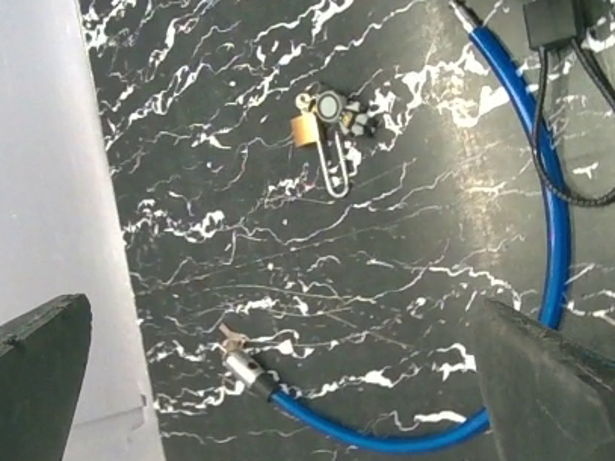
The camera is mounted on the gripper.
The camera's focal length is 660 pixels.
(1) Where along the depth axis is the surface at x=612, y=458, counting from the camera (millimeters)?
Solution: 87 millimeters
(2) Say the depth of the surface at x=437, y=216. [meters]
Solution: 0.515 meters
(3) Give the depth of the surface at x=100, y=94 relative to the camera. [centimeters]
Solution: 83.6 centimeters
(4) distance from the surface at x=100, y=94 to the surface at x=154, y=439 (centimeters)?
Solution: 44.3 centimeters
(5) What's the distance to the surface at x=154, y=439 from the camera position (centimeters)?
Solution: 80.8 centimeters
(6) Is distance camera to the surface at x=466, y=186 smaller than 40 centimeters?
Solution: no
